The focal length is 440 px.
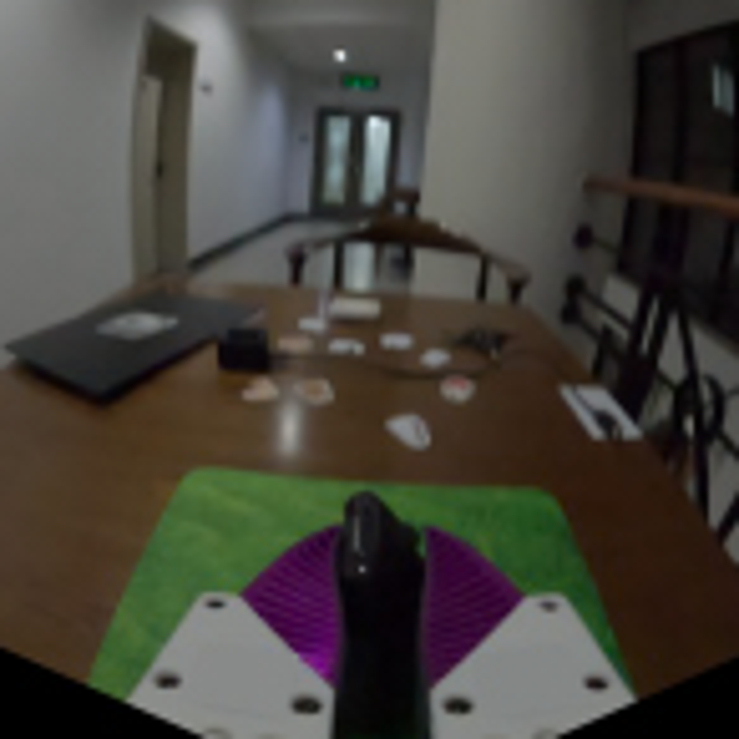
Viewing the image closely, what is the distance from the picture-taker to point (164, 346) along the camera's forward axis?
446 mm

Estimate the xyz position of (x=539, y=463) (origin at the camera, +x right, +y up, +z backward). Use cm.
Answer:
(13.3, -7.4, -32.6)

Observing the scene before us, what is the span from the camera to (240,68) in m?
3.655

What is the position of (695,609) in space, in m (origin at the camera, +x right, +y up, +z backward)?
(0.197, -0.147, -0.180)

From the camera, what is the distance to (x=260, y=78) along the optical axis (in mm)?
4307

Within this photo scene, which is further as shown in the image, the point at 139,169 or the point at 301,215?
the point at 301,215

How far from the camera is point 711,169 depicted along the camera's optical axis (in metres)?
3.512

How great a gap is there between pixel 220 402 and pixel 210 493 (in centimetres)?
12.3

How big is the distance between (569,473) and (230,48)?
181.05 inches

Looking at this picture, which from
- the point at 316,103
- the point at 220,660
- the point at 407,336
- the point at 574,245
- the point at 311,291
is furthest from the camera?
the point at 316,103

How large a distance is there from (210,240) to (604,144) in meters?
3.641

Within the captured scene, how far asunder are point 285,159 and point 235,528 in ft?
22.538

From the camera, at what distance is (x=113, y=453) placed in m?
0.292

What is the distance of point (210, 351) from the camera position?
0.472m

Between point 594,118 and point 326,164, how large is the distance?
19.054 feet

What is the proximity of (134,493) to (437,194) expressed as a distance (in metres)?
1.658

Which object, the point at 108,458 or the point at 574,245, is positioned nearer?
the point at 108,458

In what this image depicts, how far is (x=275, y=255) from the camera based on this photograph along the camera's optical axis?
14.562ft

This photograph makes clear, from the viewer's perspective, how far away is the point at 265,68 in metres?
4.351

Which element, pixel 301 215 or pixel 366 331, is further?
pixel 301 215

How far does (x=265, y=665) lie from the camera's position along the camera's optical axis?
2.92 inches

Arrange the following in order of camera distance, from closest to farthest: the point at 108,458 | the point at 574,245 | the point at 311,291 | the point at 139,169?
1. the point at 108,458
2. the point at 311,291
3. the point at 574,245
4. the point at 139,169

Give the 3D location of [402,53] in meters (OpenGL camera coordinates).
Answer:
(0.387, 3.986, -4.528)
